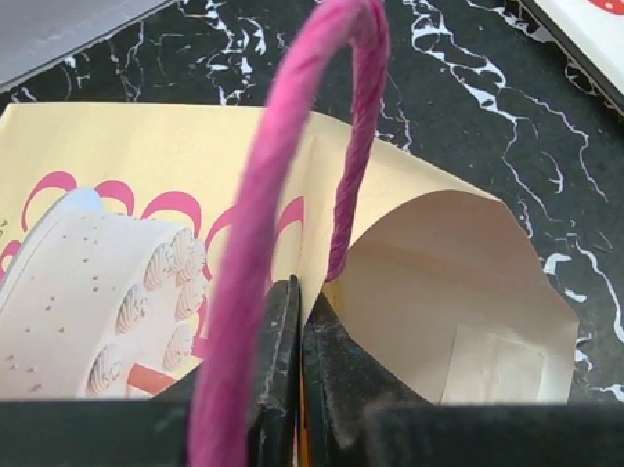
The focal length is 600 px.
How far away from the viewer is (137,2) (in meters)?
0.457

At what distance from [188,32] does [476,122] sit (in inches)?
8.68

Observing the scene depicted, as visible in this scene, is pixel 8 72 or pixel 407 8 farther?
pixel 8 72

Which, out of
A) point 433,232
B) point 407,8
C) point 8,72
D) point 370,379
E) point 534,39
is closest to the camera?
point 370,379

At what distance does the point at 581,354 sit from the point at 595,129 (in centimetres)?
13.2

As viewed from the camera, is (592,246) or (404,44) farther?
(404,44)

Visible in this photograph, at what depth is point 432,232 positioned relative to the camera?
0.184m

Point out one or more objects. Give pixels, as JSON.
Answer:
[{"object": "pink string handle", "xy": [285, 126]}]

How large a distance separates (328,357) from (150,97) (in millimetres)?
366

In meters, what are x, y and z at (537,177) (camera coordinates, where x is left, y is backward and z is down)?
(-0.129, -0.343, -0.032)

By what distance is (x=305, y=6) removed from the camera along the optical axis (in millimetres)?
424

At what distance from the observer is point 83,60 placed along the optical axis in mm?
451

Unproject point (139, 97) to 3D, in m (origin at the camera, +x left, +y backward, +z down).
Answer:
(0.124, -0.426, -0.098)

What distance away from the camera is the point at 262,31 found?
424 millimetres

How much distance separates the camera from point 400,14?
0.404 m

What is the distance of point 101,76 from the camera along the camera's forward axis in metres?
0.441

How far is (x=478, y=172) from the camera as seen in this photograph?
353 millimetres

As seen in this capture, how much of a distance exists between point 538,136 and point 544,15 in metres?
0.075
